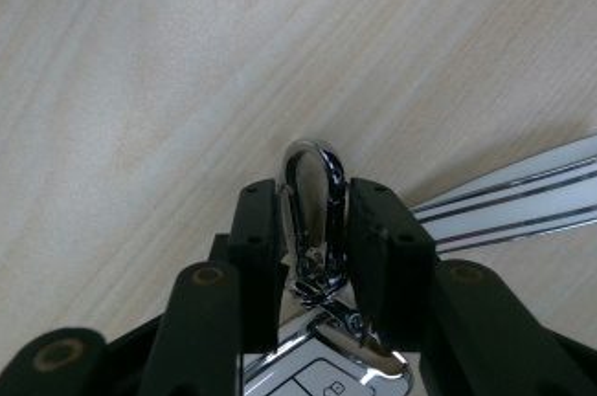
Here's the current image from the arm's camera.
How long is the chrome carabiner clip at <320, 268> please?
4.0 centimetres

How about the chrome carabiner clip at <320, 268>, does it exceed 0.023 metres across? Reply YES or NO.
NO

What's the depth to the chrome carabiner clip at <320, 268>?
9.5 centimetres

